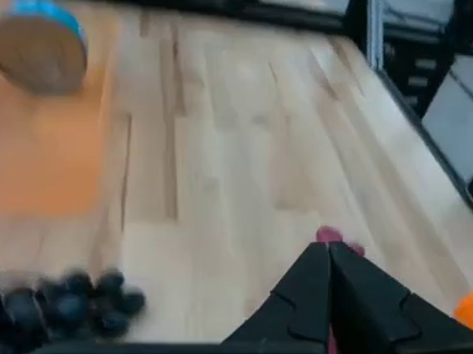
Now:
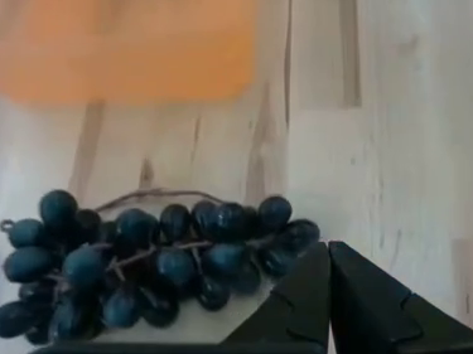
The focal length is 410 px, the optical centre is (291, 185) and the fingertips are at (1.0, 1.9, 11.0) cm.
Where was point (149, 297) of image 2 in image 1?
out of view
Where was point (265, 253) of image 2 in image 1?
[100, 313]
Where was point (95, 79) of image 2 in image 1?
out of view
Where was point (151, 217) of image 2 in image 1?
[1, 284]
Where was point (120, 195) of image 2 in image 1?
out of view
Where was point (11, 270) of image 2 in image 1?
out of view
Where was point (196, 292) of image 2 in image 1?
[36, 343]
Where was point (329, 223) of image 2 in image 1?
[153, 295]
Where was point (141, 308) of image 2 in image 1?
out of view
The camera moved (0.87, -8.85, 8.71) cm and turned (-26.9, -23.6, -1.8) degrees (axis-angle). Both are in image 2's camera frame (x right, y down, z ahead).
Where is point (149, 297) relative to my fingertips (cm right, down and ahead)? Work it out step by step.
Match in image 1: out of view, so can't triangulate
Depth ≈ 18.2 cm
Right of the camera = (x − centre x) × depth ÷ focal length = (149 − 291) × 18.2 ÷ 410 = -6.3 cm
Down from the camera = (y − centre y) × depth ÷ focal length = (297 − 185) × 18.2 ÷ 410 = 5.0 cm
From the fingertips = (right, down, depth) − fingertips = (-6.3, 5.0, 18.2) − (1.0, 1.9, 11.0) = (-7.3, 3.1, 7.2) cm
Between the fingers? no
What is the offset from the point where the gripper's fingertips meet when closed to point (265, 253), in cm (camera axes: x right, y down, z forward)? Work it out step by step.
Match in image 1: (100, 313)
Lens distortion: small
Without the rotation = (100, 313) rotated by (26.9, 23.6, 1.8) degrees = (286, 108)
Shift in y = 108 − 253 = -145 px
Pixels from centre = 108 − 185 = -77 px
Depth = (focal length × move down − pixels from centre × move ahead) ÷ shift = (410 × (-8.85) − (-77) × 8.71) ÷ (-145) = (-3628.5 − (-670.67)) ÷ (-145) = -2957.83 ÷ (-145) = 20.4 cm
Right of the camera = (x − centre x) × depth ÷ focal length = (265 − 291) × 20.4 ÷ 410 = -1.3 cm
Down from the camera = (y − centre y) × depth ÷ focal length = (253 − 185) × 20.4 ÷ 410 = 3.4 cm
From the fingertips = (right, down, depth) − fingertips = (-1.3, 3.4, 20.4) − (1.0, 1.9, 11.0) = (-2.3, 1.5, 9.4) cm
Between the fingers? no
